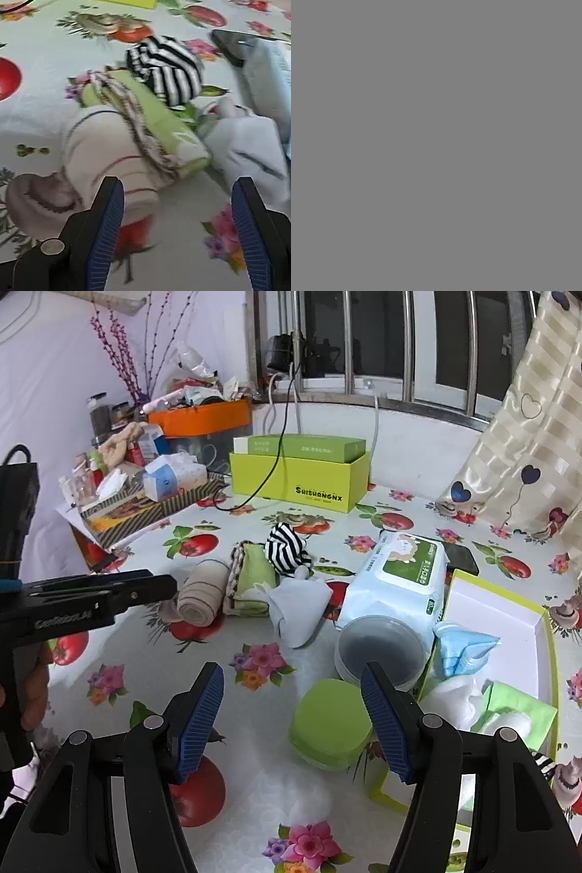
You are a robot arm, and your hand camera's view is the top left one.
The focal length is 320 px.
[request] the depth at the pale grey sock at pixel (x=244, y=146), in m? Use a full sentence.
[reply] From the viewpoint of this photo, the pale grey sock at pixel (x=244, y=146) is 0.215 m away.
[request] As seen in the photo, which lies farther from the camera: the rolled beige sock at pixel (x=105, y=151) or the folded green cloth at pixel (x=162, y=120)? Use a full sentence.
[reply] Checking the rolled beige sock at pixel (x=105, y=151) against the folded green cloth at pixel (x=162, y=120), the farther from the camera turns out to be the folded green cloth.
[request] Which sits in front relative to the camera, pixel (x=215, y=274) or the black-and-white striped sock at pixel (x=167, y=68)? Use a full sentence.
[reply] Weighing pixel (x=215, y=274) against the black-and-white striped sock at pixel (x=167, y=68) for camera distance, the nearer is pixel (x=215, y=274).
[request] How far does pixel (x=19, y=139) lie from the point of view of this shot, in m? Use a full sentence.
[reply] In camera coordinates, pixel (x=19, y=139) has a depth of 0.234 m.
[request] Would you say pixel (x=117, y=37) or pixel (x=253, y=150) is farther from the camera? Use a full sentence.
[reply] For pixel (x=117, y=37) versus pixel (x=253, y=150), the deeper object is pixel (x=117, y=37).
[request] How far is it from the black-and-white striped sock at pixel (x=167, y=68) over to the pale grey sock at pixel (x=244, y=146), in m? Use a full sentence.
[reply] Between the black-and-white striped sock at pixel (x=167, y=68) and the pale grey sock at pixel (x=244, y=146), the distance is 0.091 m.
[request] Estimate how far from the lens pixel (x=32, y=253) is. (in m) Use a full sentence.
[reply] Along the camera's viewing axis, pixel (x=32, y=253) is 0.081 m out.
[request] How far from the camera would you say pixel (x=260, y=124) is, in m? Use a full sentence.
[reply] Measured from the camera, pixel (x=260, y=124) is 0.231 m away.
